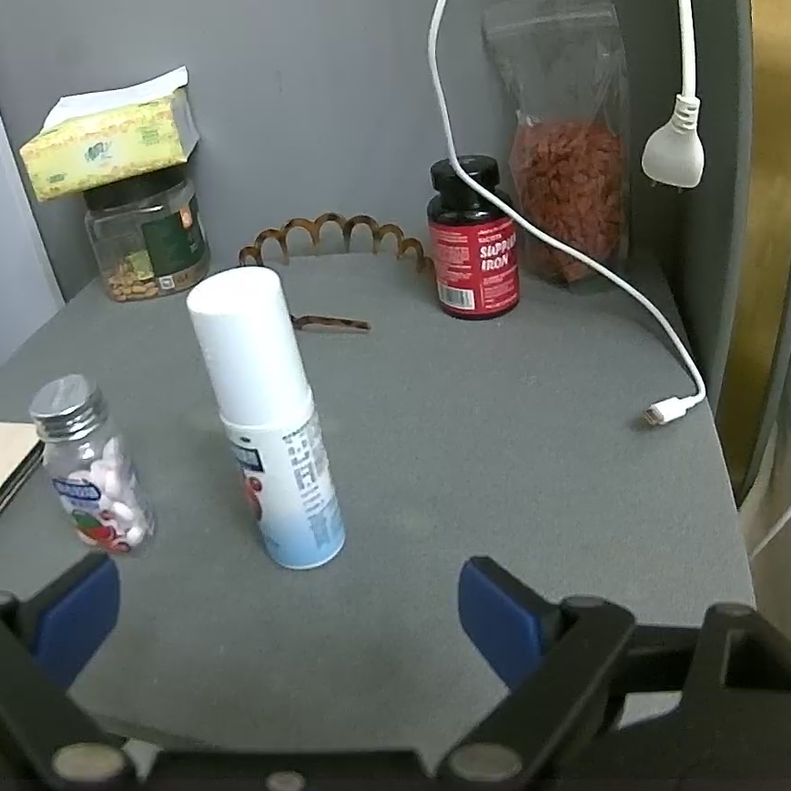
Input: The tissue box at [103, 136] stays where it is. Does the white bottle need to be moved left or right to reach it?
A) left
B) right
Output: A
Input: Does moving the tissue box at [103, 136] to where the white bottle is mean moving it farther from the camera or closer to the camera?
A) farther
B) closer
Output: B
Input: Measured from the white bottle, is the tissue box at [103, 136] up or down in the camera frame?
A) up
B) down
Output: A
Input: With the gripper camera view in mind, would the white bottle be narrower than 0.08 m?
A) Yes
B) No
Output: A
